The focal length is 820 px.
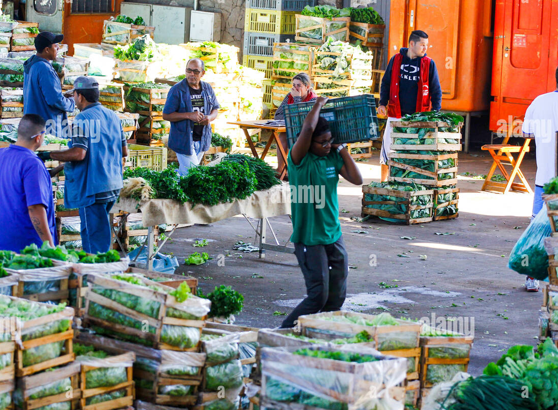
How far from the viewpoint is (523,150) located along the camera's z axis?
47.4 ft

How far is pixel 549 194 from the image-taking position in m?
6.60

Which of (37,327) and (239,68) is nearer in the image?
(37,327)

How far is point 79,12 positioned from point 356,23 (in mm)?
9970

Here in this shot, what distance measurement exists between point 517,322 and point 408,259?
104 inches

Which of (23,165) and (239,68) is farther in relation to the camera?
(239,68)

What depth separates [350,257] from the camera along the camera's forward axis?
34.6 feet

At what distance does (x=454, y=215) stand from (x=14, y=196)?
8.56 metres

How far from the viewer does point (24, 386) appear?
421 centimetres

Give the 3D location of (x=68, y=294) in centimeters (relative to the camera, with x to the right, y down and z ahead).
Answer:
(-136, 58, 531)

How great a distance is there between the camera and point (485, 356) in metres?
7.01

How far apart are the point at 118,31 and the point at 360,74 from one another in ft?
21.0

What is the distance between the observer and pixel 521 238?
7.14m

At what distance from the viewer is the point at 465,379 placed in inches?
178

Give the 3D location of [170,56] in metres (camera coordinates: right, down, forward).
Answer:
(-2.24, -3.06, 17.05)

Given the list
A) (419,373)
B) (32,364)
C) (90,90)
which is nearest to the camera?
(32,364)

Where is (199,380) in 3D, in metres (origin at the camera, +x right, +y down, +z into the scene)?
(-0.47, 1.04, 4.85)

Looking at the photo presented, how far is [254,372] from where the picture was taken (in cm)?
485

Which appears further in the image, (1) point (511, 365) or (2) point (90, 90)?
(2) point (90, 90)

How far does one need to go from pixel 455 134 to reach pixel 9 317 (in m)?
9.84

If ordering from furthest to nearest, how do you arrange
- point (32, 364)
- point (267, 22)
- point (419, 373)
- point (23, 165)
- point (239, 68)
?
point (267, 22), point (239, 68), point (23, 165), point (419, 373), point (32, 364)

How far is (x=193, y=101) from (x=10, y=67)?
3694mm

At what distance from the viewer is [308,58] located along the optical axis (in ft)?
61.8
